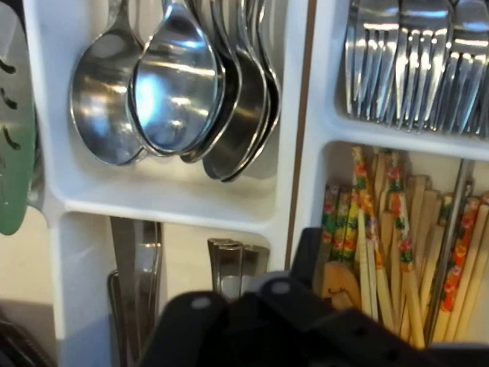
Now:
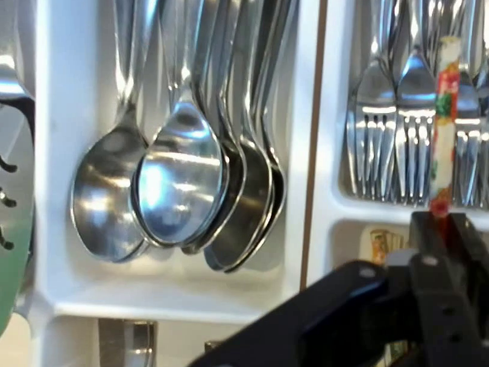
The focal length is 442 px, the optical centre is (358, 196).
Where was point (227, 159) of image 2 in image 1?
[222, 67]
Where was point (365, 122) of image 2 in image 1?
[366, 38]
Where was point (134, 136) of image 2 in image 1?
[128, 39]
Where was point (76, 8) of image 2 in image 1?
out of view
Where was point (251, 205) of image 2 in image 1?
[247, 116]
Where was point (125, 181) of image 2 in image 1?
[122, 87]
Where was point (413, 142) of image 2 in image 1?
[415, 62]
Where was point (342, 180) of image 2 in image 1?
[338, 98]
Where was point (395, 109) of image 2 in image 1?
[398, 26]
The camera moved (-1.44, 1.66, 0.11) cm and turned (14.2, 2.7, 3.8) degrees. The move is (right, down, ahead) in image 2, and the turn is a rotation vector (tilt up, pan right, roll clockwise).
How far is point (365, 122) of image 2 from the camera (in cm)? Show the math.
Match in image 1: (366, 38)
Lens distortion: small
Without the rotation = (366, 38) rotated by (-14.2, -2.7, -3.8) degrees = (339, 154)
Shift in y = 154 − 122 = 32 px
Pixels from centre = 154 − 196 = -42 px
Depth = (focal length × move down − pixels from centre × move ahead) ÷ shift = (442 × 1.66 − (-42) × 0.11) ÷ 32 = (733.72 − (-4.62)) ÷ 32 = 738.34 ÷ 32 = 23.1 cm
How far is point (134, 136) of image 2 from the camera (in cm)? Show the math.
Match in image 1: (128, 39)
Lens distortion: small
Without the rotation = (128, 39) rotated by (-14.2, -2.7, -3.8) degrees = (107, 168)
Shift in y = 168 − 136 = 32 px
Pixels from centre = 168 − 196 = -28 px
Depth = (focal length × move down − pixels from centre × move ahead) ÷ shift = (442 × 1.66 − (-28) × 0.11) ÷ 32 = (733.72 − (-3.08)) ÷ 32 = 736.8 ÷ 32 = 23.0 cm
